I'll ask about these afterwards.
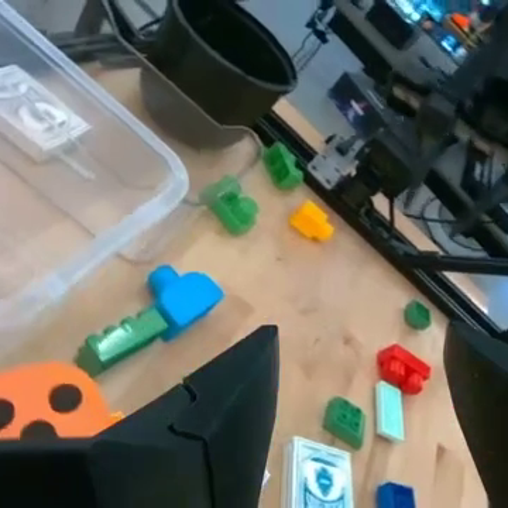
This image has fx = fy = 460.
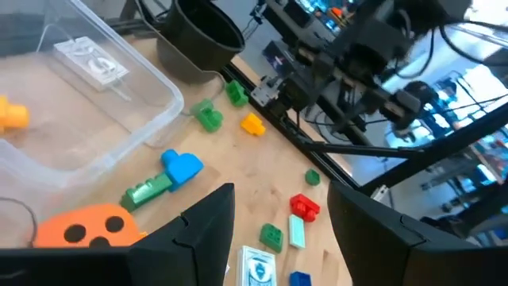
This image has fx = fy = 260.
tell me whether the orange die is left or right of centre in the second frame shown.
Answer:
left
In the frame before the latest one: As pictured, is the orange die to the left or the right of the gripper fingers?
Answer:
left
